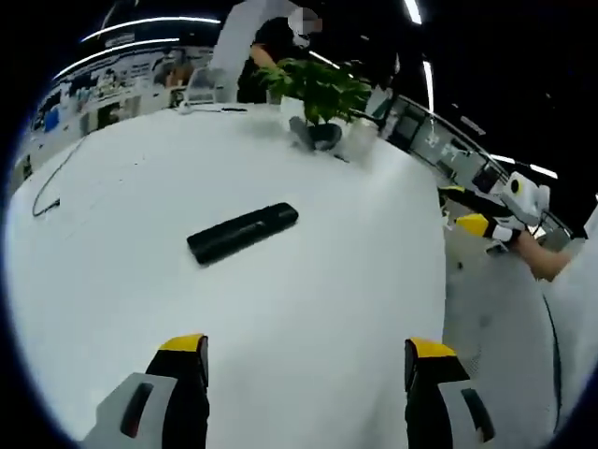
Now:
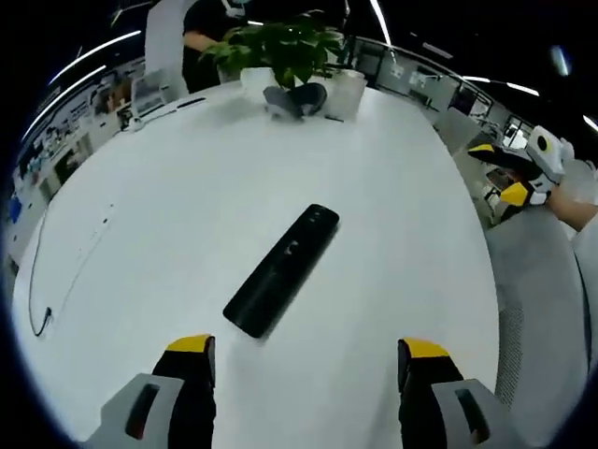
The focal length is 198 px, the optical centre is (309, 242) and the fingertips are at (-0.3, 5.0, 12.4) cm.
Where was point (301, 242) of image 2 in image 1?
[263, 222]
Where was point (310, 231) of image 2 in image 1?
[274, 218]
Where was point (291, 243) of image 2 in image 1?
[257, 222]
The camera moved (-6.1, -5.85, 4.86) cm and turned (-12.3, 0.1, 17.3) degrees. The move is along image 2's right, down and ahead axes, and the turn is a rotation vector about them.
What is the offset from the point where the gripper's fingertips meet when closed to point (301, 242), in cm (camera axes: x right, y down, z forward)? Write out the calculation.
Match in image 1: (263, 222)
Lens distortion: small
Corrected for the turn = (263, 222) rotated by (12.3, -0.1, -17.3) degrees = (250, 194)
Parallax in x = 250 - 301 = -51 px
Pixels from centre = 250 - 309 = -59 px
Depth = (focal length * move right - pixels from centre * move ahead) / parallax = (198 * (-6.1) - (-59) * 4.86) / (-51) = (-1207.8 - (-286.74)) / (-51) = -921.06 / (-51) = 18.1 cm
Right of the camera = (x - centre x) * depth / focal length = (301 - 309) * 18.1 / 198 = -0.7 cm
Down from the camera = (y - centre y) * depth / focal length = (242 - 242) * 18.1 / 198 = 0.0 cm
From the fingertips = (right, down, depth) - fingertips = (-0.7, 0.0, 18.1) - (-0.3, 5.0, 12.4) = (-0.4, -5.0, 5.7) cm
Between the fingers? no
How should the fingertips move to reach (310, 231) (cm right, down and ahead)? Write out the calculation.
Match in image 1: (274, 218)
Lens distortion: small
Corrected for the turn = (274, 218) rotated by (12.3, -0.1, -17.3) degrees = (260, 186)
Parallax in x = 260 - 310 = -50 px
Pixels from centre = 260 - 309 = -49 px
Depth = (focal length * move right - pixels from centre * move ahead) / parallax = (198 * (-6.1) - (-49) * 4.86) / (-50) = (-1207.8 - (-238.14)) / (-50) = -969.66 / (-50) = 19.4 cm
Right of the camera = (x - centre x) * depth / focal length = (310 - 309) * 19.4 / 198 = 0.1 cm
Down from the camera = (y - centre y) * depth / focal length = (231 - 242) * 19.4 / 198 = -1.1 cm
From the fingertips = (right, down, depth) - fingertips = (0.1, -1.1, 19.4) - (-0.3, 5.0, 12.4) = (0.4, -6.1, 7.0) cm
Between the fingers? no
